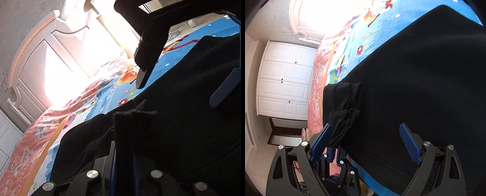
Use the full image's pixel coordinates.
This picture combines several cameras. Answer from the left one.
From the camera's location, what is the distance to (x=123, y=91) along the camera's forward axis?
429mm

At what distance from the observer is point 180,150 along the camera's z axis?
0.413 feet

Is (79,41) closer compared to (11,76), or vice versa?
(79,41)

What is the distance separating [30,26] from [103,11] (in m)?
0.66

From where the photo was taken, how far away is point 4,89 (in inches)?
54.36

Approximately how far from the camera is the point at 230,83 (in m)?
0.12

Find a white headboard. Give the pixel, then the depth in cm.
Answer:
(37, 50), 98.4 cm

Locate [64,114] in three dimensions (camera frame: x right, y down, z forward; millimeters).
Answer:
(-348, 101, 850)

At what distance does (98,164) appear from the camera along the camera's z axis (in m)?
0.08

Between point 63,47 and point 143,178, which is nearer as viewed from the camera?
point 143,178

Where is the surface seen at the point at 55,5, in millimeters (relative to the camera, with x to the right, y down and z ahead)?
(-476, -690, 820)

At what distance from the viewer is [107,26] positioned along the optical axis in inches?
33.26

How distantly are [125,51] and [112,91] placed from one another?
18.72 inches

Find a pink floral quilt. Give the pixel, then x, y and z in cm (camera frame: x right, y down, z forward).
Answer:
(15, 162), at (-87.8, 50.5, 87.8)

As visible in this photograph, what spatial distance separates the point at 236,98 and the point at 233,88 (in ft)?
0.07

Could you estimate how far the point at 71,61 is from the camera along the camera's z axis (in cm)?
99.7

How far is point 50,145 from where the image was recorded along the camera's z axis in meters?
0.56

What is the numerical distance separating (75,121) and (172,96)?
1.539 feet

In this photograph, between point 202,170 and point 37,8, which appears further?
point 37,8
